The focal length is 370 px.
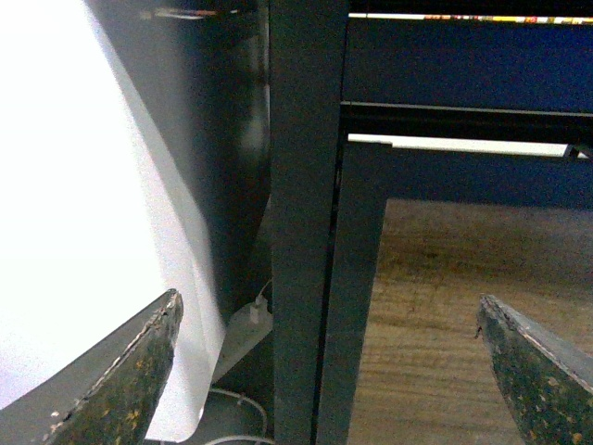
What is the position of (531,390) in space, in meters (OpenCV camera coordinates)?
(0.051, 0.036, 0.079)

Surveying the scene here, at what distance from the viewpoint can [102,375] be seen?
0.220 ft

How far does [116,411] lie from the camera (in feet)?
0.232

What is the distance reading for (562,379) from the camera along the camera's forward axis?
0.232 feet

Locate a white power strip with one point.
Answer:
(246, 324)

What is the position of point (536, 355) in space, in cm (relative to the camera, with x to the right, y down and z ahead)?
(5.1, 2.7, 7.8)

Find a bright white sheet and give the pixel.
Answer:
[75, 185]

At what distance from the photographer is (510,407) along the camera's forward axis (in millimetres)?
87

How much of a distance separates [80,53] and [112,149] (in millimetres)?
47

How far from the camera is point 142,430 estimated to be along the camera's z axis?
8.1 centimetres

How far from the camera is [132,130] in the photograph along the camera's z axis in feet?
0.659

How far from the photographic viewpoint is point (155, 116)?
22.6 cm

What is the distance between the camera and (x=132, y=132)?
0.202 m

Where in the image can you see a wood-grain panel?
[445,307]
